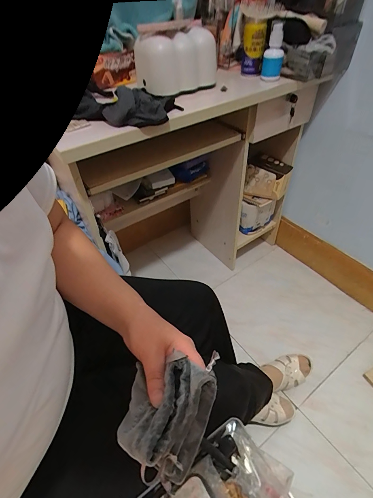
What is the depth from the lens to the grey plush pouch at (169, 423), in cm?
27.3
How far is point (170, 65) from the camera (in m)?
0.616
